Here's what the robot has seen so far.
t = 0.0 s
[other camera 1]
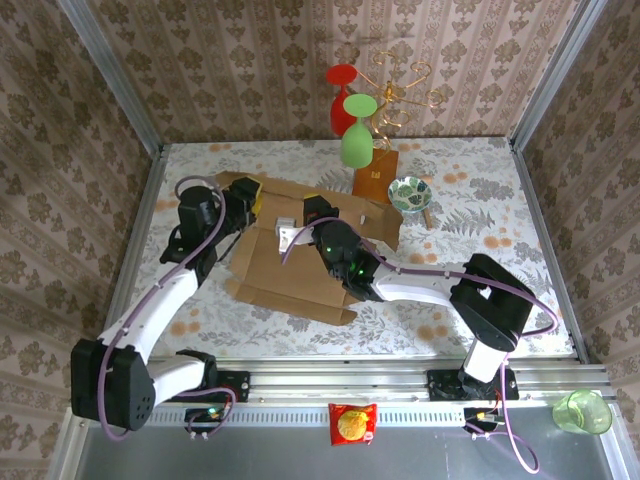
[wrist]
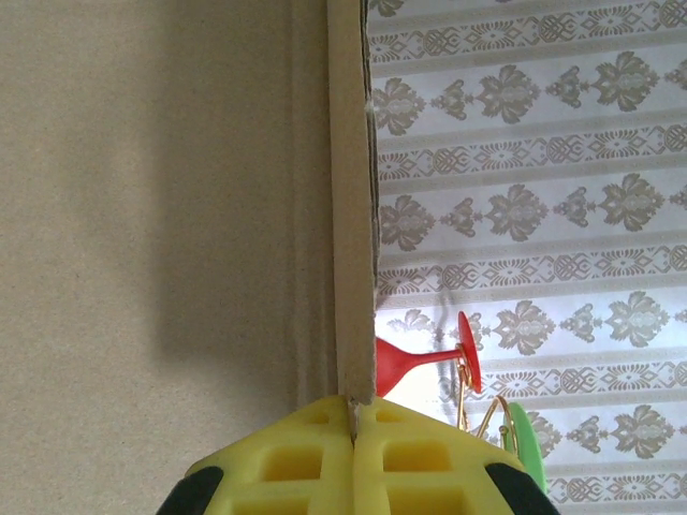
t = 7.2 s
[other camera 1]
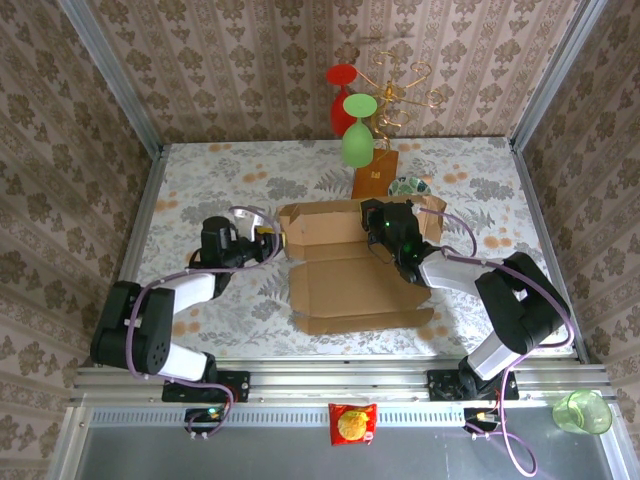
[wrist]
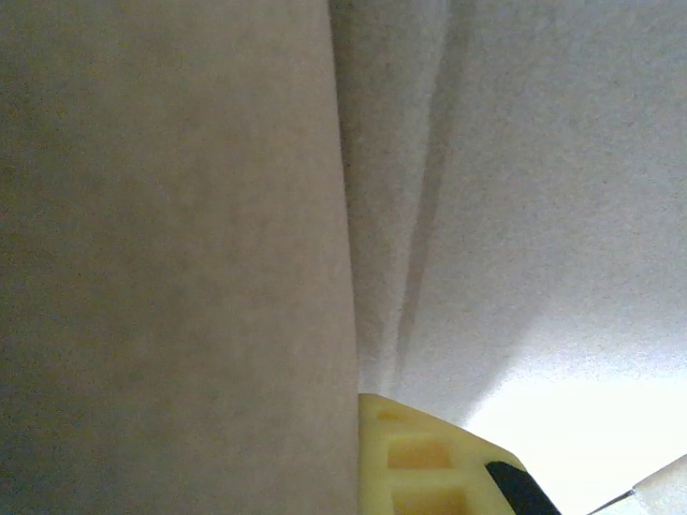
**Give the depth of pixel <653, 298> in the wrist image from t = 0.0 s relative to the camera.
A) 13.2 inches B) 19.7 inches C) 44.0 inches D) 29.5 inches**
B

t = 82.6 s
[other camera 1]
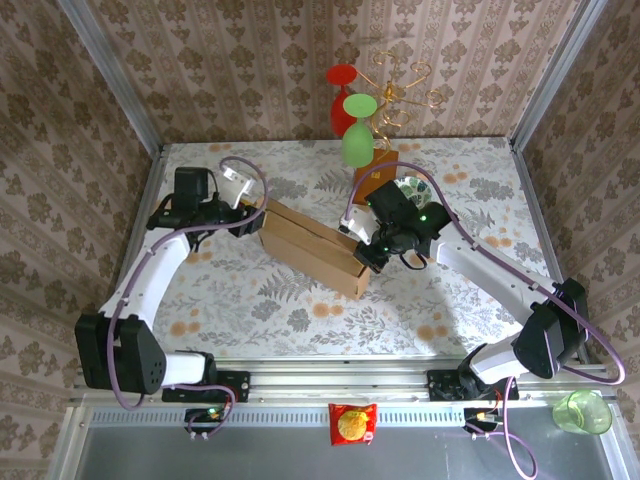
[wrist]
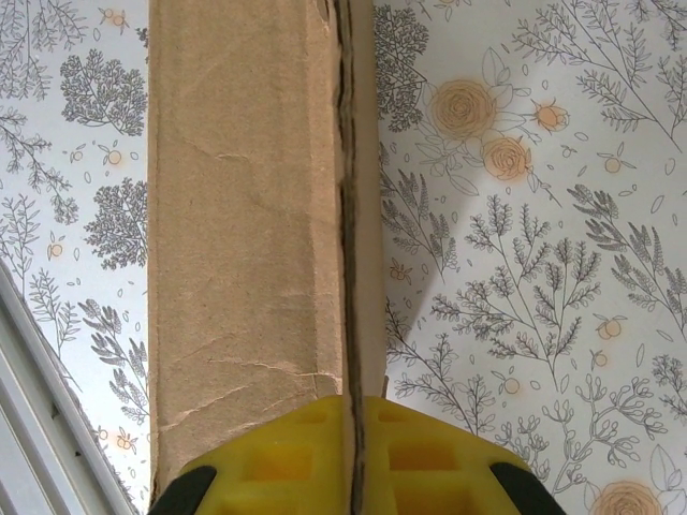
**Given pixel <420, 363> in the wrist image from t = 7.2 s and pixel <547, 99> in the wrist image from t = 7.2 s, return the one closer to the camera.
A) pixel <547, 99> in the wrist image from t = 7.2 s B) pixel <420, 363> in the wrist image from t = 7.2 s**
A

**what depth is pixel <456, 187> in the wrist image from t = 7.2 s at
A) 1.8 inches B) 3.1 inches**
B

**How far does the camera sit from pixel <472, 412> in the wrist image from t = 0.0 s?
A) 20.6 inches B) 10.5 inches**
A

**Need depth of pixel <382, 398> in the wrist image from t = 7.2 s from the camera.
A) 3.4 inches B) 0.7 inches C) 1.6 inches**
A

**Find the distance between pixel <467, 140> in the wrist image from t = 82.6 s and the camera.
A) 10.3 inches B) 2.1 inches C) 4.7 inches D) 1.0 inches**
A

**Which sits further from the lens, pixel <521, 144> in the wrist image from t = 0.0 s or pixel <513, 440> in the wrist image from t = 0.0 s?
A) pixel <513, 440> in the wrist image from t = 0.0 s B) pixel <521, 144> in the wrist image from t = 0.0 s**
B

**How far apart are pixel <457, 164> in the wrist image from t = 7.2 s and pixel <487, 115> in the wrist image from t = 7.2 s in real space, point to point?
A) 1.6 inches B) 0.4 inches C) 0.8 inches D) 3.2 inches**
B

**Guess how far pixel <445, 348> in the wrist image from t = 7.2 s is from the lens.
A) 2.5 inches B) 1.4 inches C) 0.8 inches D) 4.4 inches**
D

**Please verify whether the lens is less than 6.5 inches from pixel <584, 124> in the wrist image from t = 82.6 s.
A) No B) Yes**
A

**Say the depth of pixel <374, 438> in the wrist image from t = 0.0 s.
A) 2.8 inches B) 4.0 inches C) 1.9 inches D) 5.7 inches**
A

